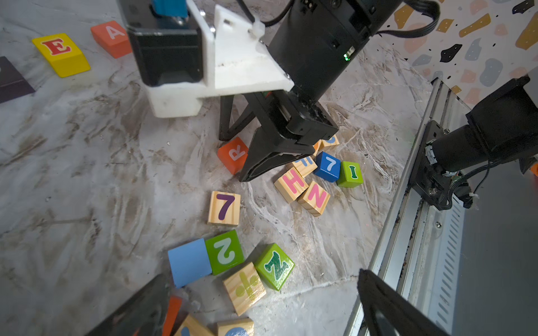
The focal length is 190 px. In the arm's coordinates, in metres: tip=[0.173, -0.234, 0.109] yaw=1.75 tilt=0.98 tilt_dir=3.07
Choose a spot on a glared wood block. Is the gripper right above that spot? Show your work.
Glared wood block: at (275, 265)
Going straight down, the gripper lands at: (233, 279)
Error right in the picture ≈ 0.037 m
Error up in the picture ≈ 0.010 m
Picture right, in the arm's axes = (cos(yaw), sin(yaw)) = (cos(1.75), sin(1.75)) = (-0.178, 0.984)
Picture up, in the arm's axes = (-sin(yaw), cos(yaw)) = (-0.984, -0.178)
Move = error right * picture right + error up * picture up = 0.037 * (-0.178, 0.984) + 0.010 * (-0.984, -0.178) = (-0.016, 0.035) m
New position = tip + move = (0.173, -0.234) + (-0.016, 0.035) = (0.157, -0.199) m
Length of the move = sqrt((-0.016)^2 + 0.035^2) = 0.038 m
Lined up (within 0.02 m)? 0.038 >= 0.02, so no
